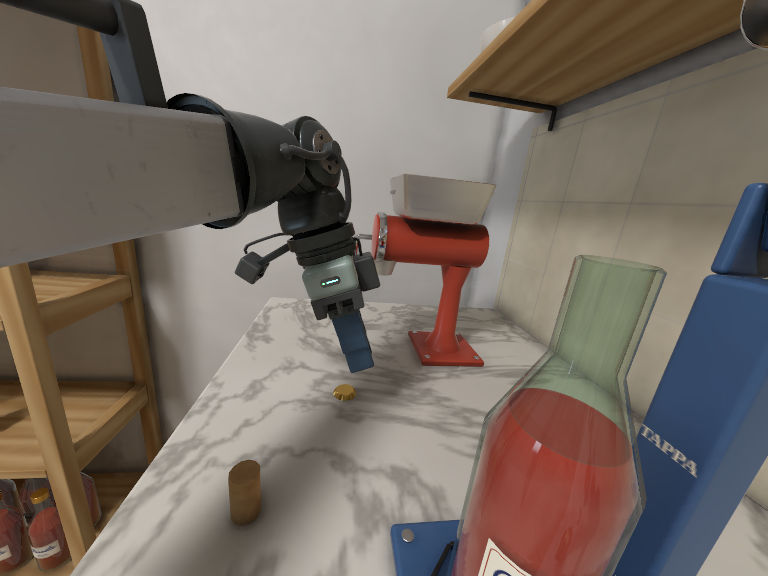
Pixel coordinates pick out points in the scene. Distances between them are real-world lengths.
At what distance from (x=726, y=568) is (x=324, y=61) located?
1080 mm

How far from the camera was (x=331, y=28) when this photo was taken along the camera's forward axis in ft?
2.46

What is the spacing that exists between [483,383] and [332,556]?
322 millimetres

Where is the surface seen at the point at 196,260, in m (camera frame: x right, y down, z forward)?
(-0.562, -0.082, 0.875)

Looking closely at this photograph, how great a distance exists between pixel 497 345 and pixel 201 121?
1.975 ft

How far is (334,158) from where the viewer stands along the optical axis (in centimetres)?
26.4

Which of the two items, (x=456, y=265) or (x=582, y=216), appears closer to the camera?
(x=456, y=265)

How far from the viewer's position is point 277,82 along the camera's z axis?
77.0 centimetres

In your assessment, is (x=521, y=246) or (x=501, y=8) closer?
(x=521, y=246)

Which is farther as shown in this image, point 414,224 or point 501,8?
point 501,8

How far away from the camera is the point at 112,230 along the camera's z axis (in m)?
0.13

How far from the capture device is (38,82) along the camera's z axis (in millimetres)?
708

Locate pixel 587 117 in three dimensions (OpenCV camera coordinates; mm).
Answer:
(387, -324, 555)

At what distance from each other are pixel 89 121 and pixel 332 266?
0.572 feet

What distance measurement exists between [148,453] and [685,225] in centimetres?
150.2

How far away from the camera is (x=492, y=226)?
0.89m

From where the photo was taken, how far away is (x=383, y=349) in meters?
0.55

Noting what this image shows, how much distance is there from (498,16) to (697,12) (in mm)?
638

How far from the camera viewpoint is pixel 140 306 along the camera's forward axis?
875 mm

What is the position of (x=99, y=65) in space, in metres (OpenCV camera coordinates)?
(-0.666, -0.521, 0.683)

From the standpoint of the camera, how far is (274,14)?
728mm

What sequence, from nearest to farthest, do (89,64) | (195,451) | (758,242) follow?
1. (758,242)
2. (195,451)
3. (89,64)

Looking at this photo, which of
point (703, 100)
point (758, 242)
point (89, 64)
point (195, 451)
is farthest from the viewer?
point (89, 64)
